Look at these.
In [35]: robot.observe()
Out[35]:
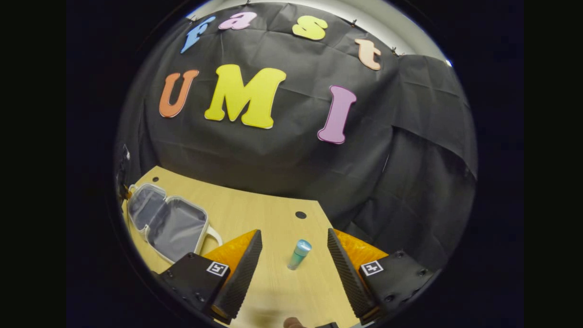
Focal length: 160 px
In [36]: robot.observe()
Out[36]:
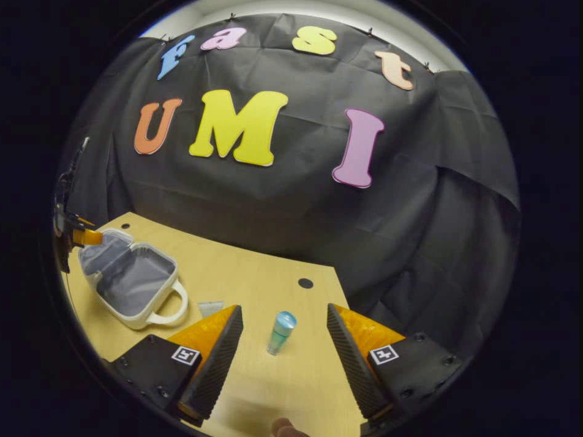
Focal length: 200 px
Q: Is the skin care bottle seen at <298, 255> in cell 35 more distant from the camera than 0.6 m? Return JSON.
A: {"result": false}
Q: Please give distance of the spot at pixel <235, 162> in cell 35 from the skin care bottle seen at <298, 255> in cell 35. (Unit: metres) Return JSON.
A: {"result_m": 0.557}
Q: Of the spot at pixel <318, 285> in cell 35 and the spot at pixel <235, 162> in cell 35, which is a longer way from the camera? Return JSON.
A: {"result": "spot at pixel <235, 162> in cell 35"}
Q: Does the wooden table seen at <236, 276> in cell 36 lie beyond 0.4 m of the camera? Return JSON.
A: {"result": true}
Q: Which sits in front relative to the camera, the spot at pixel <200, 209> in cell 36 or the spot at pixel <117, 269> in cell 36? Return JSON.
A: {"result": "spot at pixel <117, 269> in cell 36"}
